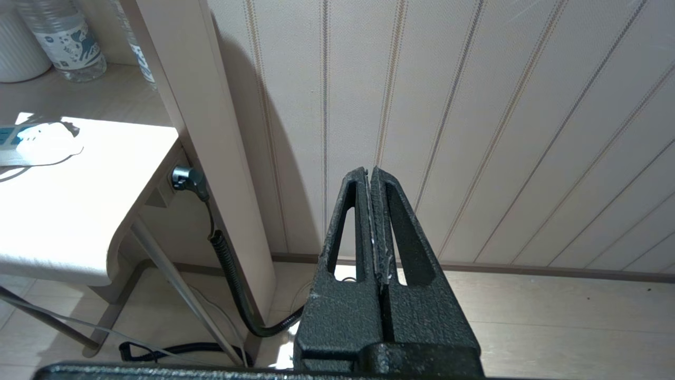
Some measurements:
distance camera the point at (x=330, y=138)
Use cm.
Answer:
About 73.7cm.
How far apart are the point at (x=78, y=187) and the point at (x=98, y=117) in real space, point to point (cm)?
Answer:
It's about 15.4cm.
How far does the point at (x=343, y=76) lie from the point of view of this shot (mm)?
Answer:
Roughly 630mm from the viewpoint.
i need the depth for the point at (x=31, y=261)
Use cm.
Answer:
The camera is 33.5cm from the point at (x=31, y=261).
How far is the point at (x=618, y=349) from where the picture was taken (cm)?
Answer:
The depth is 97.7cm.
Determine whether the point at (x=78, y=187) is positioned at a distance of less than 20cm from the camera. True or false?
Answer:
False
